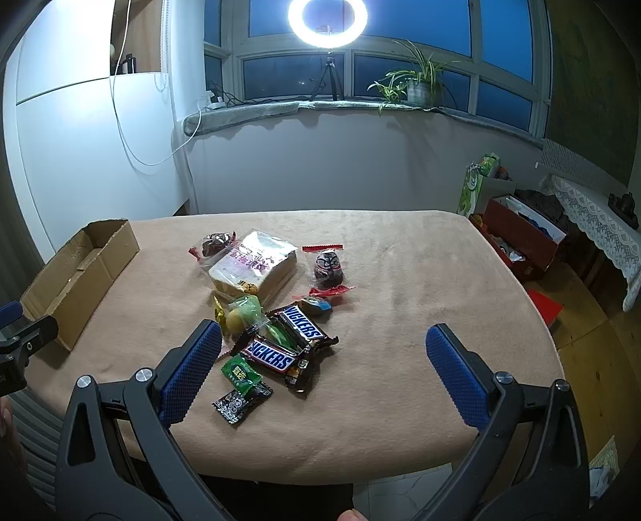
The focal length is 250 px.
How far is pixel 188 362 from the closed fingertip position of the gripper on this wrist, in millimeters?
74

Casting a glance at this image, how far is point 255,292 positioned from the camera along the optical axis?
0.26 metres

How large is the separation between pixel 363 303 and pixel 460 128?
807 millimetres

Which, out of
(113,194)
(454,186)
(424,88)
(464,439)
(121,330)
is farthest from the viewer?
(454,186)

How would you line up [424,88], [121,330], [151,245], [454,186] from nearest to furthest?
[121,330] < [151,245] < [424,88] < [454,186]

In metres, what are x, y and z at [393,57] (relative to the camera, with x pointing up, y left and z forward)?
(1.195, -0.434, 1.103)

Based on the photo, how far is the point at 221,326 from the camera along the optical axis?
0.786ft

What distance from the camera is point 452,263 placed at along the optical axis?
0.34 m

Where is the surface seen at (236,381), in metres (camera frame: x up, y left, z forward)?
(-0.114, 0.076, 0.191)

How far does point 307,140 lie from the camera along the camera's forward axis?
2.493 feet

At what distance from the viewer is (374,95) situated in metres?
1.27

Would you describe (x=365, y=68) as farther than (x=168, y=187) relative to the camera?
Yes

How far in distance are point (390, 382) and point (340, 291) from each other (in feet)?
0.40

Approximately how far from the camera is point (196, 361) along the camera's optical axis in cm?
7.9

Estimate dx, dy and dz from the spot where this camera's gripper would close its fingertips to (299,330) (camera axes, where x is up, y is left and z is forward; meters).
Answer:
(-0.038, 0.022, 0.102)

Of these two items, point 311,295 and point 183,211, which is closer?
point 311,295

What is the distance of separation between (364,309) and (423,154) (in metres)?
0.73

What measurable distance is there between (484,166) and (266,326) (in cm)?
91.2

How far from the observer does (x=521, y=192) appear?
0.77 metres

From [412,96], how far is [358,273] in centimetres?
72.4

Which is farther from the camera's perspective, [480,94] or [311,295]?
[480,94]

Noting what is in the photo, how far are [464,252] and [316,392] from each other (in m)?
0.31

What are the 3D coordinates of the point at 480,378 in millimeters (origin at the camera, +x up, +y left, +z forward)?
(-42, -53, 62)

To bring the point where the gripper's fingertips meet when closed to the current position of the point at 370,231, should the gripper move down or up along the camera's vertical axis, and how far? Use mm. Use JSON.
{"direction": "up", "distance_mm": 73}

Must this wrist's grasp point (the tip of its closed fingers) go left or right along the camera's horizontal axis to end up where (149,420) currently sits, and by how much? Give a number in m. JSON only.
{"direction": "left", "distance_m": 0.047}

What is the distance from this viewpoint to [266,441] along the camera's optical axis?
0.16m

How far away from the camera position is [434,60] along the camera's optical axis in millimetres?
1087
